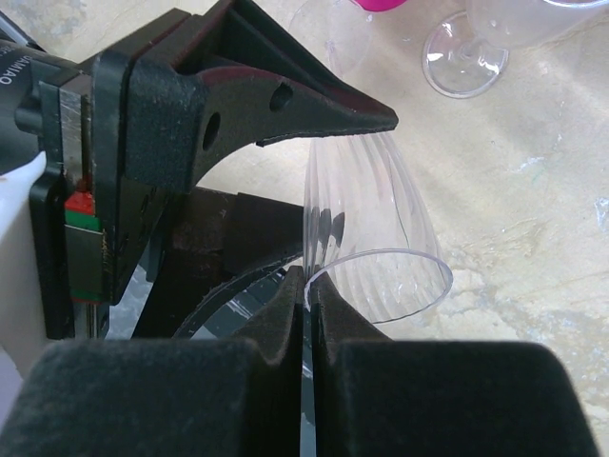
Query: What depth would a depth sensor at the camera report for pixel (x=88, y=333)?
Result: Somewhere near 10.5 cm.
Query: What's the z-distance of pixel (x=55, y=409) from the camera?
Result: 3.1 cm from the camera.
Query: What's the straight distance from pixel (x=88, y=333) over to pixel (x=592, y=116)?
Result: Best guess: 38.2 cm.
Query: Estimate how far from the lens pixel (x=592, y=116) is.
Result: Its depth is about 30.8 cm.
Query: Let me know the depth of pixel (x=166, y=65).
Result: That's 6.2 cm.
